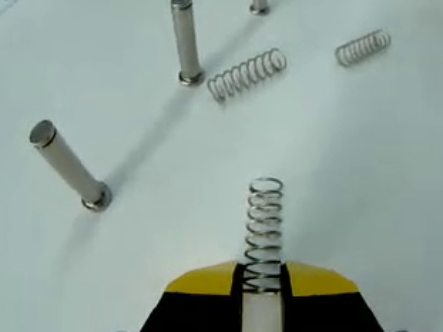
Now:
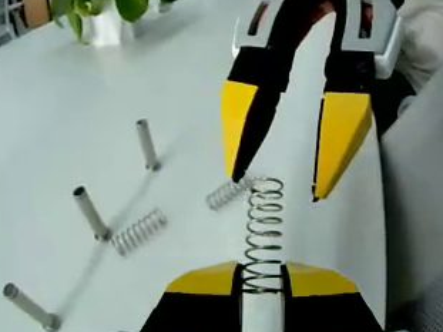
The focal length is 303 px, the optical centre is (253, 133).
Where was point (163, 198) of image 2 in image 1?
[277, 43]
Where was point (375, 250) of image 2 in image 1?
out of view
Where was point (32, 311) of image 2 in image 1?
[71, 175]
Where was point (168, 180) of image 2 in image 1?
[280, 26]
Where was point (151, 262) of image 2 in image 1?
[263, 116]
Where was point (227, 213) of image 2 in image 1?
[359, 71]
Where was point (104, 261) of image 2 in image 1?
[191, 109]
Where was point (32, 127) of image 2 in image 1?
out of view
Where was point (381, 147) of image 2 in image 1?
out of view
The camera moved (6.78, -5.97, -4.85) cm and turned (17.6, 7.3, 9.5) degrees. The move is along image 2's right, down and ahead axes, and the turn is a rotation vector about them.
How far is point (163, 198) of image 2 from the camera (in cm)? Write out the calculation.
Match in image 1: (277, 43)
Lens distortion: too large to triangulate
Estimated depth ≈ 27.3 cm
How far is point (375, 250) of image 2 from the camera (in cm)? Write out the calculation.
Match in image 1: out of view, so can't triangulate
Estimated depth ≈ 22.3 cm
